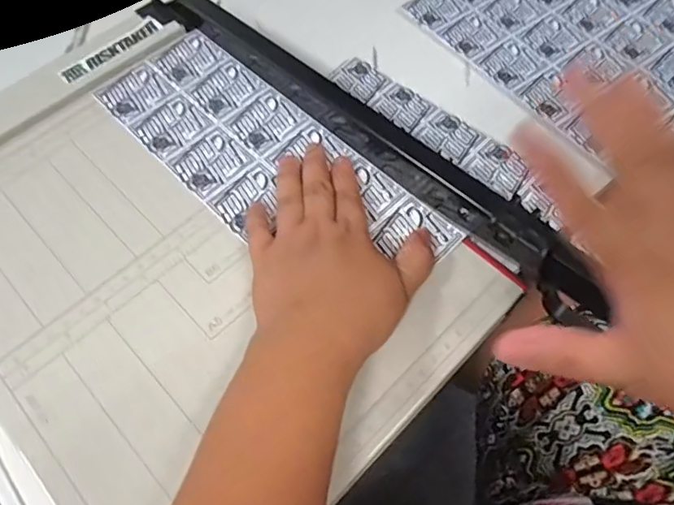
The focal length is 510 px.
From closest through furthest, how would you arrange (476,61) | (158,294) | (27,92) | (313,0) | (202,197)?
(158,294), (202,197), (27,92), (476,61), (313,0)

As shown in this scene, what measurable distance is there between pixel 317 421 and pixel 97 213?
20.2cm

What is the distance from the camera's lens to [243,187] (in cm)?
32.9

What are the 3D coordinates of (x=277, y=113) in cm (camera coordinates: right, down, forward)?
(-4.1, -9.7, 35.6)

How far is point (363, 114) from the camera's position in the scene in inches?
12.53

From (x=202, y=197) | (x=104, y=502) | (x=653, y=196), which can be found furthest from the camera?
(x=202, y=197)

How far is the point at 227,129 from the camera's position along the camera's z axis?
35.1cm

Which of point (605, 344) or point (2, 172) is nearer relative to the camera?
point (605, 344)

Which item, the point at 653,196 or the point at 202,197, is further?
the point at 202,197

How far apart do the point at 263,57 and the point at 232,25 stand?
0.04m

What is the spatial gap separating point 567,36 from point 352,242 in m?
0.29

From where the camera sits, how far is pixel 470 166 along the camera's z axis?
0.37m

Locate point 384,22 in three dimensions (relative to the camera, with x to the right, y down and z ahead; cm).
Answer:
(4.1, -19.8, 44.1)

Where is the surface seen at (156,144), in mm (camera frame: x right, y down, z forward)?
(-121, -72, 345)

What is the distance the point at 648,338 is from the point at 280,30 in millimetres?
379

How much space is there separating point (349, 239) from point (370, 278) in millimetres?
33

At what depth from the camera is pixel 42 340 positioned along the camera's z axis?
281 millimetres

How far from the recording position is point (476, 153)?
370 millimetres

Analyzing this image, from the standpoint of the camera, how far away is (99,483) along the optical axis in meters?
0.25

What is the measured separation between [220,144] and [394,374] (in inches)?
7.46

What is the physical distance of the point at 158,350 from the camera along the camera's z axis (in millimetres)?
279

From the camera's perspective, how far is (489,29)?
430 millimetres

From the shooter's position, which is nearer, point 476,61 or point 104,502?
point 104,502
